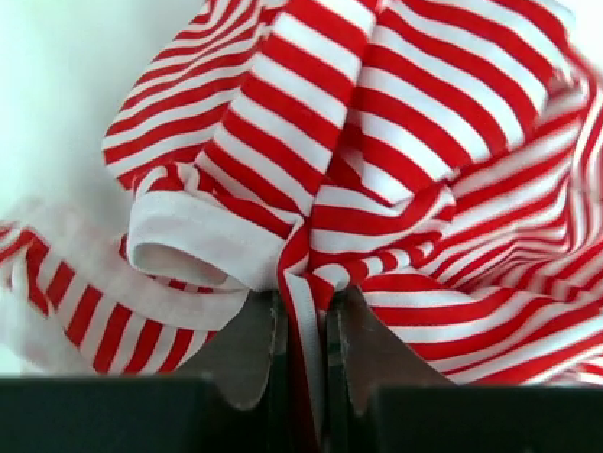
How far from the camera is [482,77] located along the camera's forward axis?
0.160 metres

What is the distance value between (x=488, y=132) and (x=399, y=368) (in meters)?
0.102

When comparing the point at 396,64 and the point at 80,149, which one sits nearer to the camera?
the point at 396,64

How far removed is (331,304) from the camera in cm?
11.9

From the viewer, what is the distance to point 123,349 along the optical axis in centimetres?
17.0

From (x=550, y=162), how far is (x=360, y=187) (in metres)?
0.087

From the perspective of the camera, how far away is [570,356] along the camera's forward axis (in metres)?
0.184

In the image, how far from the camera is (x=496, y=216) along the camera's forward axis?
197 mm

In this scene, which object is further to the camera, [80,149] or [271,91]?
[80,149]

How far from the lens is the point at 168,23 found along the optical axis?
0.248 meters

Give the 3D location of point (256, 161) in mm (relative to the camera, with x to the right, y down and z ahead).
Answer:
(-12, -18, 155)

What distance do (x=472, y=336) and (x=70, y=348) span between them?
12.2 cm

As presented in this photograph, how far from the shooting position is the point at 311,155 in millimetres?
155

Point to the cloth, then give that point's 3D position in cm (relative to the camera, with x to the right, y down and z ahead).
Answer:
(408,132), at (3.1, -2.7, 15.9)

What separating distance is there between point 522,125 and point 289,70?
7.1 centimetres

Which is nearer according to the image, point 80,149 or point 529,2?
point 529,2

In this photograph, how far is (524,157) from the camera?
20.3 cm

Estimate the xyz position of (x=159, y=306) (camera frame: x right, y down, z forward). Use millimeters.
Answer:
(-42, 24, 171)
